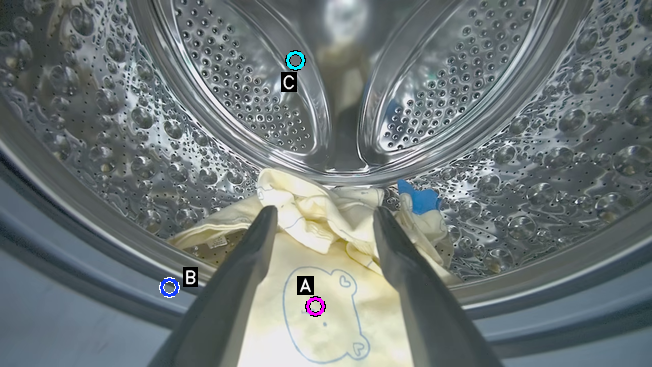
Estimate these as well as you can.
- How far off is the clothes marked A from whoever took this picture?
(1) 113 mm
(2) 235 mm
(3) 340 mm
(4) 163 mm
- 4
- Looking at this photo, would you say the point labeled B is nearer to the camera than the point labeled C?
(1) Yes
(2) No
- 1
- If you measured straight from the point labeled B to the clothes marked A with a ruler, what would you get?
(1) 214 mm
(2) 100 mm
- 2
